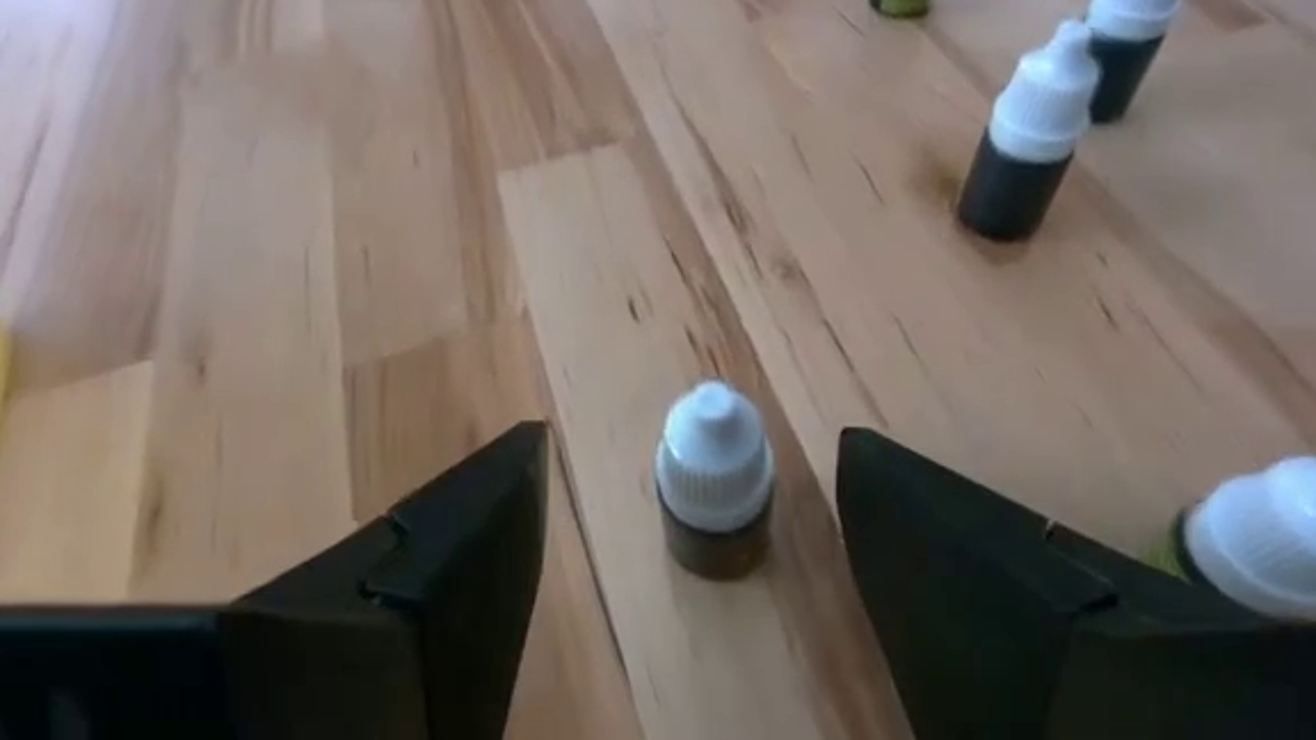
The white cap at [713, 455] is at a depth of 4.0 in.
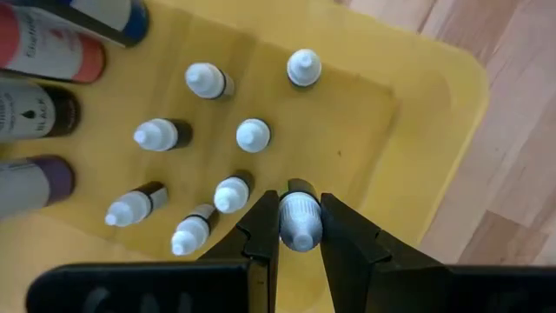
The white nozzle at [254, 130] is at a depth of 5.6 in.
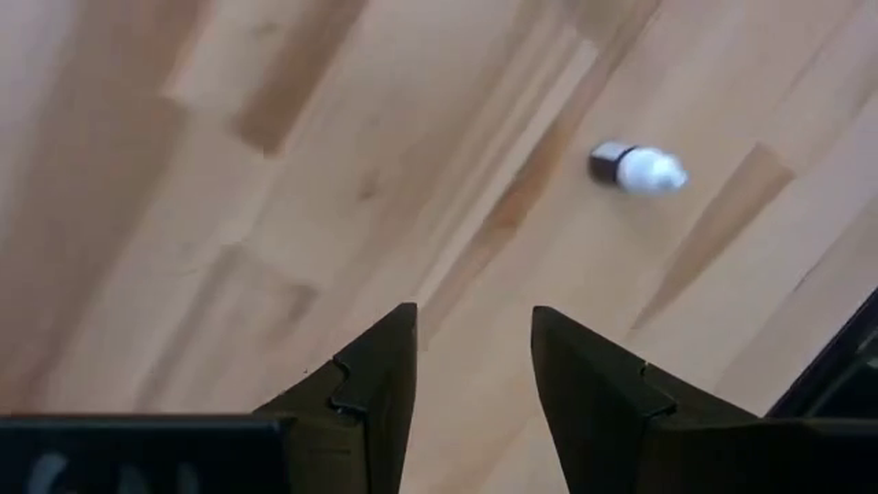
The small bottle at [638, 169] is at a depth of 6.6 in.
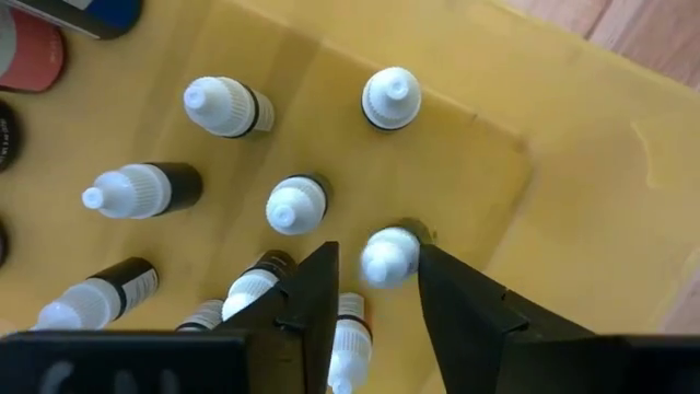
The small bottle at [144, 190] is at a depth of 4.3 in.
